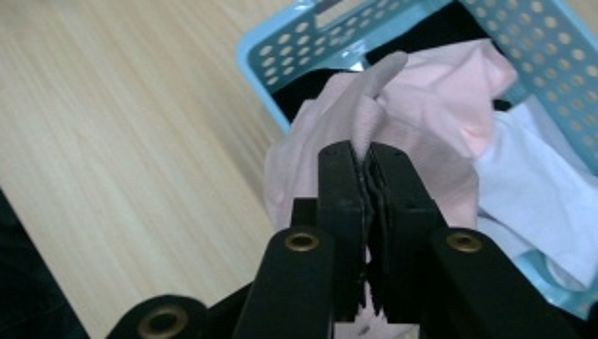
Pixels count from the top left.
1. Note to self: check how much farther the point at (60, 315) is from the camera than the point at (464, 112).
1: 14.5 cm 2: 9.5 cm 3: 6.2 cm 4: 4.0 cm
2
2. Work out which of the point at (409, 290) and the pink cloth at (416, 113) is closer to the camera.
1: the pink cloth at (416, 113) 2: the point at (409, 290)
2
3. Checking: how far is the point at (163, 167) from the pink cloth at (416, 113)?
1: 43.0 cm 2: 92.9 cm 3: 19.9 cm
3
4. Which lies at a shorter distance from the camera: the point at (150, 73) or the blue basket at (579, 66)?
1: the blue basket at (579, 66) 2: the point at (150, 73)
1
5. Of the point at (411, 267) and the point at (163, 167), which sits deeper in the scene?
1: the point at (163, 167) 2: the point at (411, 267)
1
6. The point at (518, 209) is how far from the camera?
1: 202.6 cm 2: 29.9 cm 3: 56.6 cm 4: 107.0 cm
2
